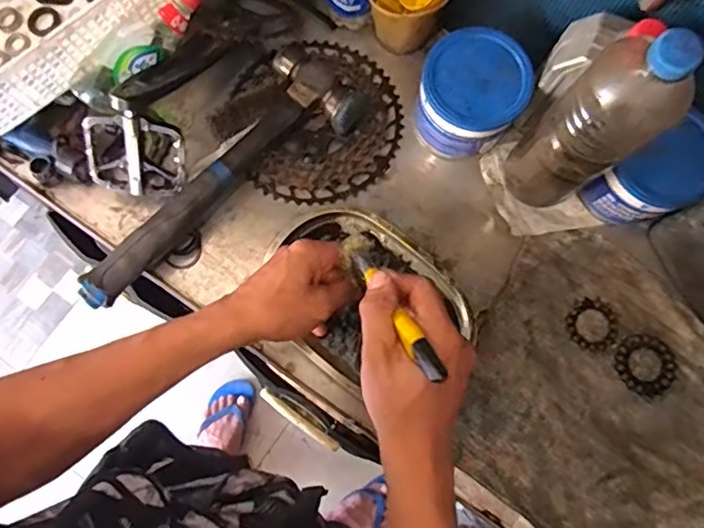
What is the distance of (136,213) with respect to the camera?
0.63 m

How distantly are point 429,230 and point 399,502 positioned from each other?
0.32 m

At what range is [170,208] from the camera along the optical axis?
1.922 feet

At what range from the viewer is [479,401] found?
59.4 centimetres

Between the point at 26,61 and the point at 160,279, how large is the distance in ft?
0.78

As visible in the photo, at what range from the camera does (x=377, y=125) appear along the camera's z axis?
0.66 m

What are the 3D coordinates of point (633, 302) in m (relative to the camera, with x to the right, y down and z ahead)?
(0.290, 0.040, 0.629)

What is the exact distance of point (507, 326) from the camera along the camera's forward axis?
2.026 ft

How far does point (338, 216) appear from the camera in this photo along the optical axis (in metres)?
0.62

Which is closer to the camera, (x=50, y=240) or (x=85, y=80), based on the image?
(x=85, y=80)

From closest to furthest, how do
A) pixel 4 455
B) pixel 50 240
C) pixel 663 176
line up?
pixel 4 455, pixel 663 176, pixel 50 240

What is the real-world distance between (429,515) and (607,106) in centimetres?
31.3

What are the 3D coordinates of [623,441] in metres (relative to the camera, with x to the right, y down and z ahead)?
(0.262, 0.172, 0.591)

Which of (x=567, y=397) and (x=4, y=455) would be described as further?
(x=567, y=397)

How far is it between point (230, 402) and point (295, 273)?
3.182 ft

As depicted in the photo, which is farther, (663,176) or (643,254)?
(643,254)

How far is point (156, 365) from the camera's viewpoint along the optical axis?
0.43 metres

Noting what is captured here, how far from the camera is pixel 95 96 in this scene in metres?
0.59

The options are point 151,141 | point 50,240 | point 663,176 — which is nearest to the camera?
point 663,176

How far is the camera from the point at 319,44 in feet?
2.24

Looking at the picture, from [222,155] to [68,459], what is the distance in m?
0.33

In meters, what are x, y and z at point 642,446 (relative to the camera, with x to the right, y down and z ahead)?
(0.282, 0.177, 0.592)

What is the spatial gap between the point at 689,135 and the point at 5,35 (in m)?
0.69
